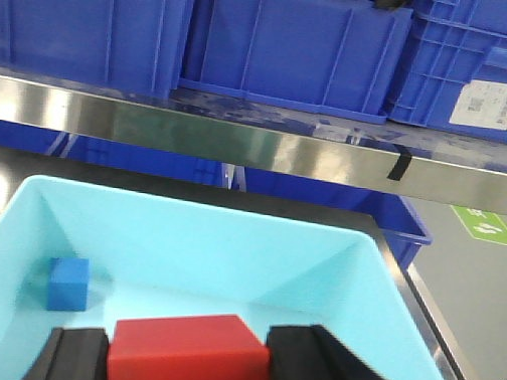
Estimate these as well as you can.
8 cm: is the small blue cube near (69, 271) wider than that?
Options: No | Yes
No
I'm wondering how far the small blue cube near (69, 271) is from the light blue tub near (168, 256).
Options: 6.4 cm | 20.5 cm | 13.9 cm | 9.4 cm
9.4 cm
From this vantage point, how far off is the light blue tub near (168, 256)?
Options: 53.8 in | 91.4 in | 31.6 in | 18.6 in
18.6 in
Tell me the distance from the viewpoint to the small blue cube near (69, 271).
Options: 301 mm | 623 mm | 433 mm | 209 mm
433 mm
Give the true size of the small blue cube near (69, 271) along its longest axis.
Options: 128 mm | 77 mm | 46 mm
46 mm
